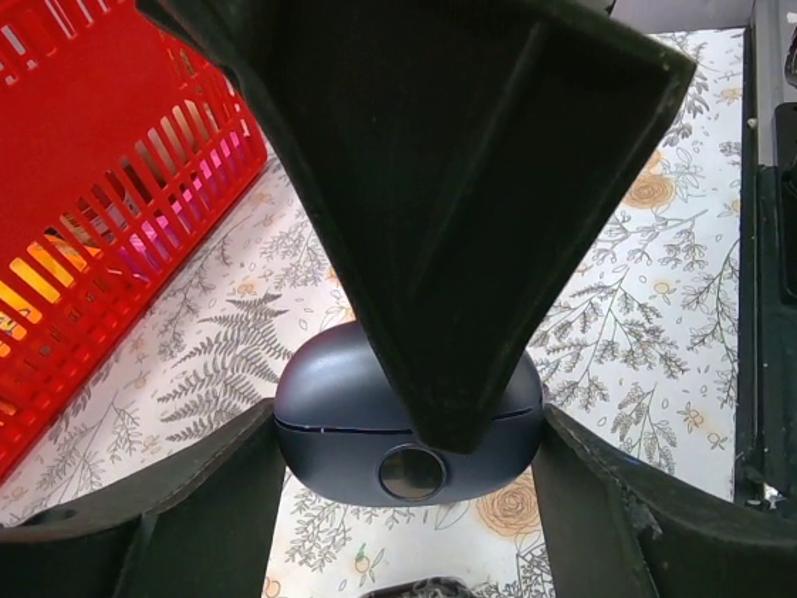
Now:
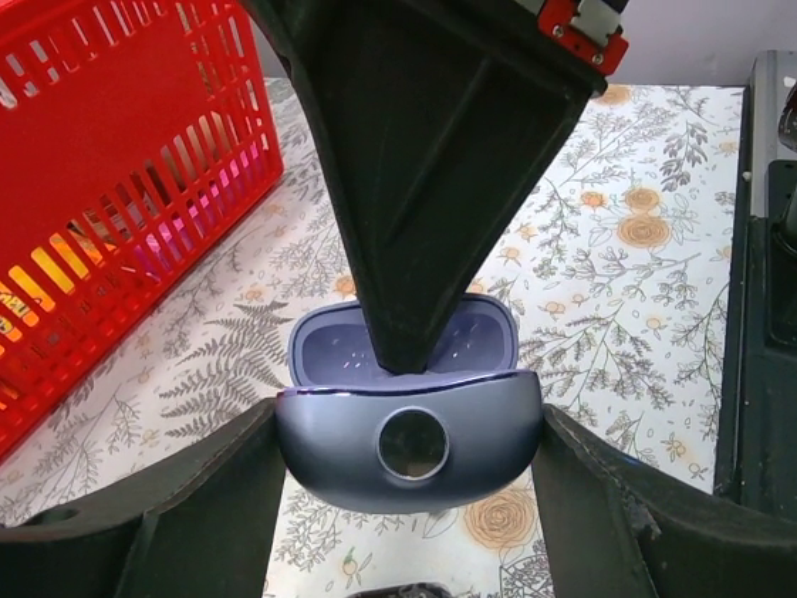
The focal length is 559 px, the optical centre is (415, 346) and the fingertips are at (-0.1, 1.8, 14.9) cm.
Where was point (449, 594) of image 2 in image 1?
[465, 587]
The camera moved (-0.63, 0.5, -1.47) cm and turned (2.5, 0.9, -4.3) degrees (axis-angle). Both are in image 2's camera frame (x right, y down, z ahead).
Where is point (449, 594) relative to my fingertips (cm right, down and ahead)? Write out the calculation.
Same point in image 1: (465, 587)
Lens distortion: small
Without the rotation = (465, 587) rotated by (-2.5, -0.9, 4.3) degrees = (438, 619)
Disparity in y = 619 − 594 = 25 px
Pixels from centre = 619 − 346 = 273 px
Depth = (focal length × move down − pixels from centre × move ahead) / disparity = (559 × 0.5 − 273 × (-1.47)) / 25 = (279.5 − (-401.31)) / 25 = 680.81 / 25 = 27.2 cm
Right of the camera = (x − centre x) × depth / focal length = (449 − 415) × 27.2 / 559 = 1.7 cm
Down from the camera = (y − centre y) × depth / focal length = (594 − 346) × 27.2 / 559 = 12.1 cm
From the fingertips = (right, down, depth) − fingertips = (1.7, 12.1, 27.2) − (-0.1, 1.8, 14.9) = (1.8, 10.3, 12.3) cm
Between the fingers? no
